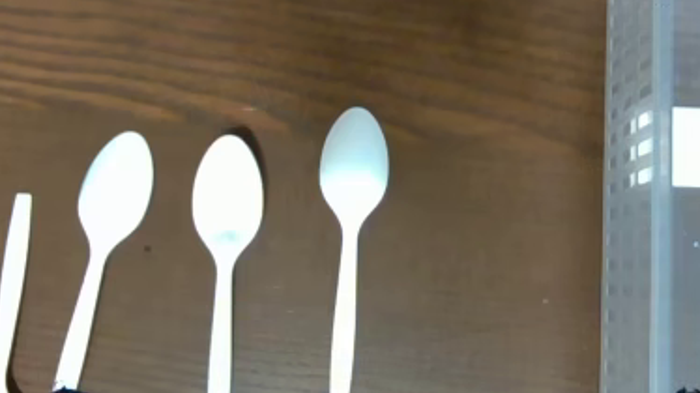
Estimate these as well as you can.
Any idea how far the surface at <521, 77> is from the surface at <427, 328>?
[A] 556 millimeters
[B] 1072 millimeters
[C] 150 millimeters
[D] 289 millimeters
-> [C] 150 millimeters
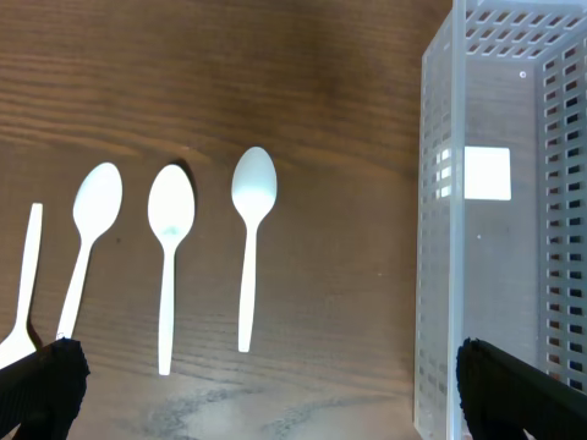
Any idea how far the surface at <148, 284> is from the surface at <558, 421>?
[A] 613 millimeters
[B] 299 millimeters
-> [B] 299 millimeters
